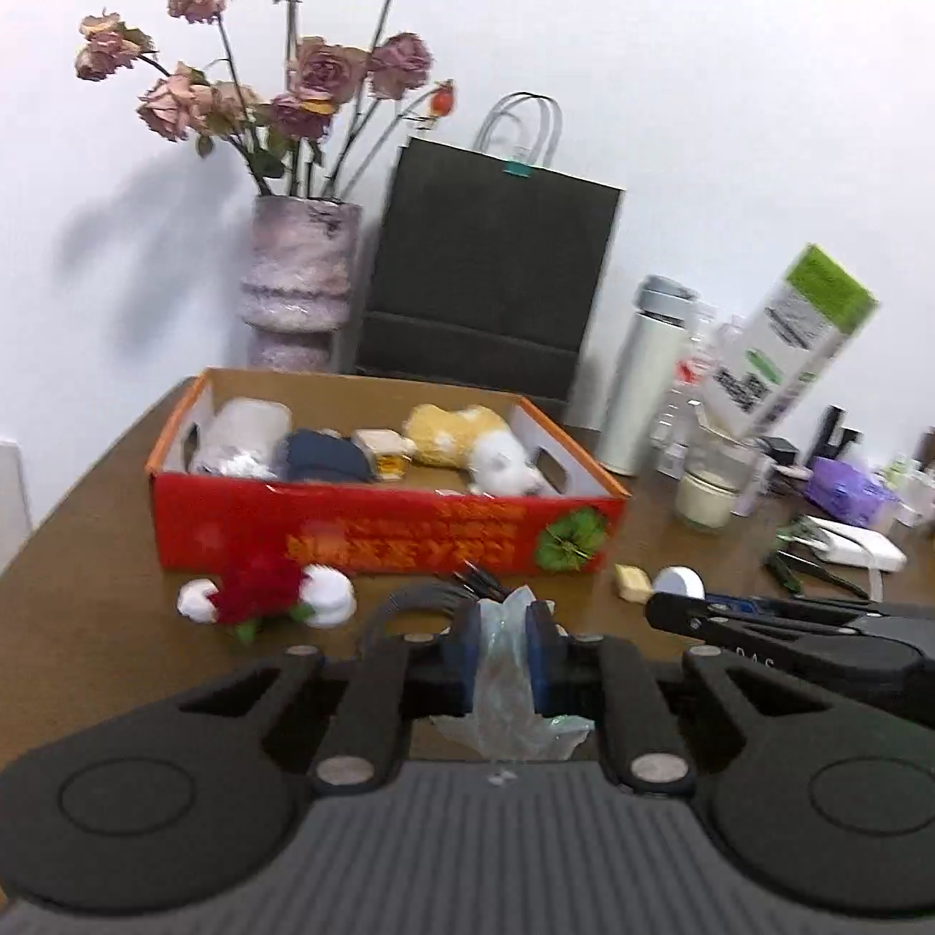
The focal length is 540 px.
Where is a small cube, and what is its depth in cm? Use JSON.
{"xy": [633, 585], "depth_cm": 39.2}
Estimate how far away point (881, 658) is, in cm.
13.9
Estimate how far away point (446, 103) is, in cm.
37.7
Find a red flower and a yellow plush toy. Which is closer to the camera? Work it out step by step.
Red flower: at (257, 589), depth ≈ 26.4 cm
Yellow plush toy: at (445, 436), depth ≈ 49.7 cm
Depths: 26.4 < 49.7
Closer: red flower
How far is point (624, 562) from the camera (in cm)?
44.5
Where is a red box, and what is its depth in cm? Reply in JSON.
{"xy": [213, 523], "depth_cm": 28.5}
